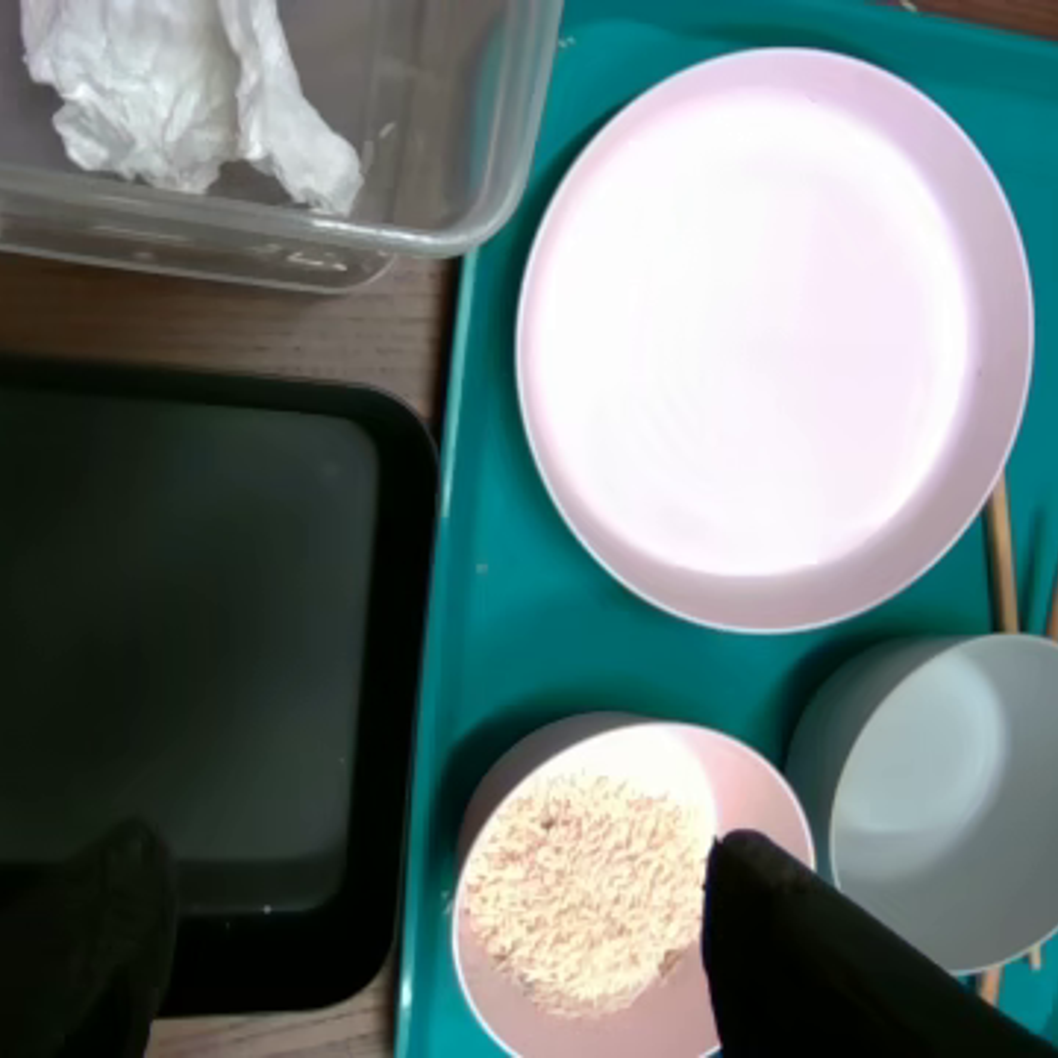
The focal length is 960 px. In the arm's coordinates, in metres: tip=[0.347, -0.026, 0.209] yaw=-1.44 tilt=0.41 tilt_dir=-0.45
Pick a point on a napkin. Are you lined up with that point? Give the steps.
Napkin: pixel (192, 92)
Going straight down, the gripper lands at: (285, 560)
Error right in the image ~ -0.025 m
Error up in the image ~ 0.129 m
Image right, in the arm's axes = (cos(yaw), sin(yaw)) = (cos(-1.44), sin(-1.44)) = (0.130, -0.991)
Image up, in the arm's axes = (-sin(yaw), cos(yaw)) = (0.991, 0.130)
Move = error right * image right + error up * image up = -0.025 * (0.130, -0.991) + 0.129 * (0.991, 0.130) = (0.125, 0.042) m
New position = tip + move = (0.347, -0.026) + (0.125, 0.042) = (0.472, 0.016) m
Length of the move = sqrt(0.125**2 + 0.042**2) = 0.132 m
Lined up (within 0.02 m)? 0.132 >= 0.02, so no
